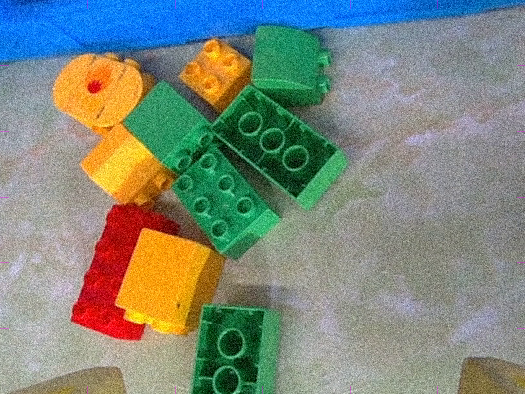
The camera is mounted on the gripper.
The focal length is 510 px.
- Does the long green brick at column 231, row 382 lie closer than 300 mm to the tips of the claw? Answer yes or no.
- yes
